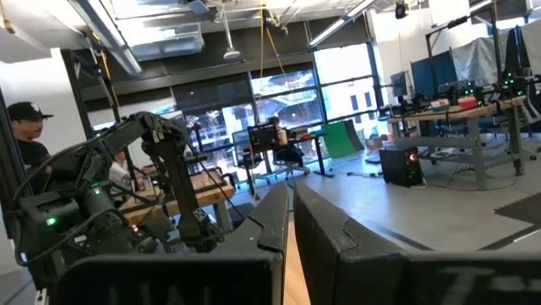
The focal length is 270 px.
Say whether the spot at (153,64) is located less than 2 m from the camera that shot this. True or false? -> false
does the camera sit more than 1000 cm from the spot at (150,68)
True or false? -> false
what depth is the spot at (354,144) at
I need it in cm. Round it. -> 495 cm
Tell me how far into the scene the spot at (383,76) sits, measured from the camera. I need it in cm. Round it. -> 497 cm
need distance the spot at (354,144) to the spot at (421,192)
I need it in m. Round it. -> 1.97 m
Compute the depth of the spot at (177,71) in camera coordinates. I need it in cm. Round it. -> 470 cm
